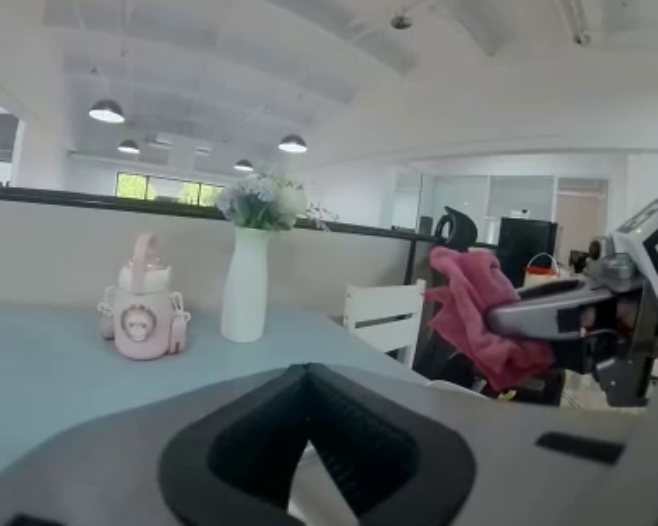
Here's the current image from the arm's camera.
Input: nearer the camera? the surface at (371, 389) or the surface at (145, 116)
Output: The surface at (371, 389).
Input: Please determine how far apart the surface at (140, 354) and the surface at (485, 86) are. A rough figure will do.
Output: About 413 cm.
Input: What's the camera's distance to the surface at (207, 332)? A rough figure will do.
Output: About 51 cm.
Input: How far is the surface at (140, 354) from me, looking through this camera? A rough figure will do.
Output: About 35 cm.
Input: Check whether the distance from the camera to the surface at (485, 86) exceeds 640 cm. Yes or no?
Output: No.
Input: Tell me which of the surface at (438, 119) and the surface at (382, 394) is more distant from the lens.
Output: The surface at (438, 119).
